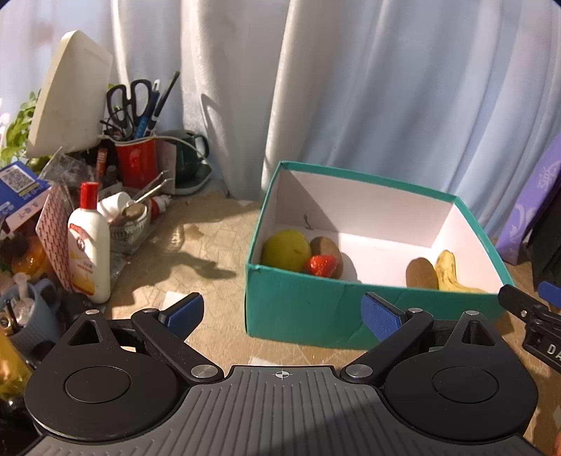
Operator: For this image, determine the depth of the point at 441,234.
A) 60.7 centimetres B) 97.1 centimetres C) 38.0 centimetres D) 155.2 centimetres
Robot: C
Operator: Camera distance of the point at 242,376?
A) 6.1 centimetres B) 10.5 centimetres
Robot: A
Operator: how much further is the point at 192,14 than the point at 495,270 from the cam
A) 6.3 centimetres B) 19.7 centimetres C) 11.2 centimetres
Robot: A
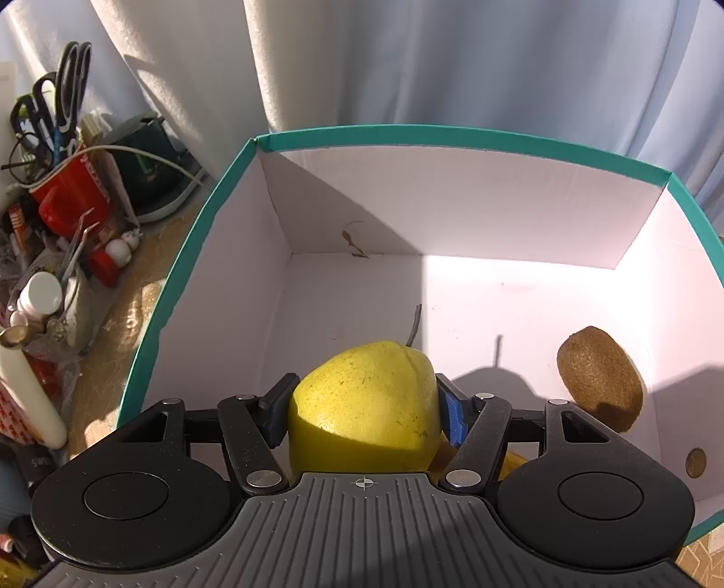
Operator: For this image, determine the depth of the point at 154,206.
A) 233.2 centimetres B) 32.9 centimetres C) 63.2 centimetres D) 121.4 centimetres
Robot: B
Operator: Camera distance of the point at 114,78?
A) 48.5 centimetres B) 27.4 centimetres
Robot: B
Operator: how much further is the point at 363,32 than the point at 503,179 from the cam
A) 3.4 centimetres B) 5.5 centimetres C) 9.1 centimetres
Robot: B
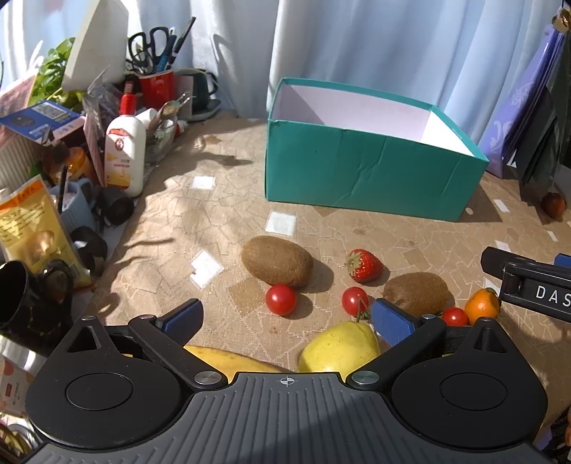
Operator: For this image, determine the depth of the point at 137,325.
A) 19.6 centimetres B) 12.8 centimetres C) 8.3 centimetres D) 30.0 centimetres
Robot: C
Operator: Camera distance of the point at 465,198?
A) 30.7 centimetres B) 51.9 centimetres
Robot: A
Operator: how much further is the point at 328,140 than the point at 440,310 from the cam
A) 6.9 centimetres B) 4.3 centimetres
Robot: B
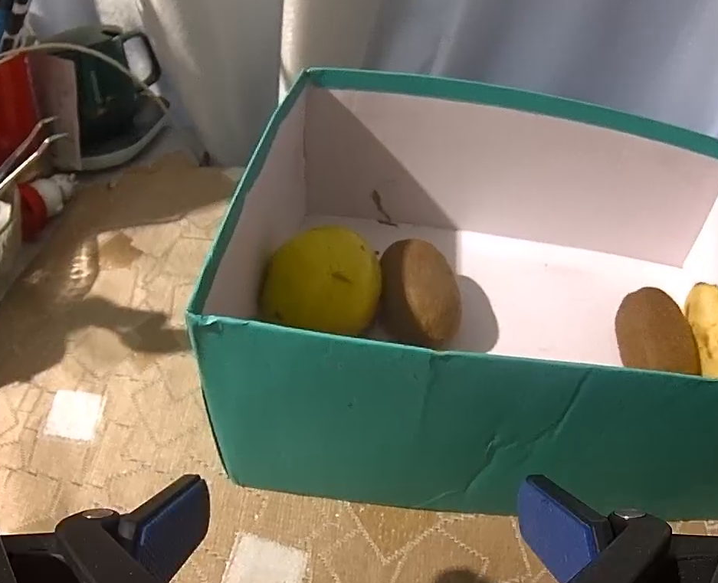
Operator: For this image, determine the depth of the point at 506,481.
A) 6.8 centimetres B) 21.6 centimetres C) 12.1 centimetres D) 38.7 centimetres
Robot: B
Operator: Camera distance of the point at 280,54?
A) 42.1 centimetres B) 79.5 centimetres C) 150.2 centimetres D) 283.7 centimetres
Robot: A
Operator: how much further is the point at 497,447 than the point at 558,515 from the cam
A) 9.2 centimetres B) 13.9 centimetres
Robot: A
